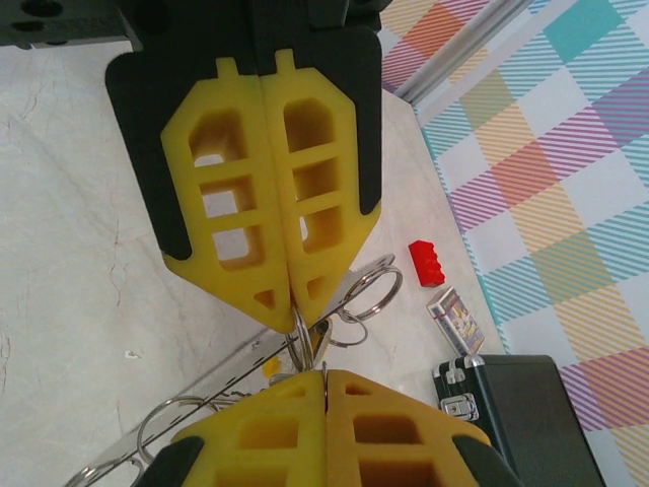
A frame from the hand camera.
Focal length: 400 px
Of the point at [325, 374] and the point at [394, 377], the more distant from the viewpoint is the point at [394, 377].
The point at [114, 367] is at a depth of 27.2 cm.
The camera's distance to the point at [552, 462] comes out to 43.0 cm.
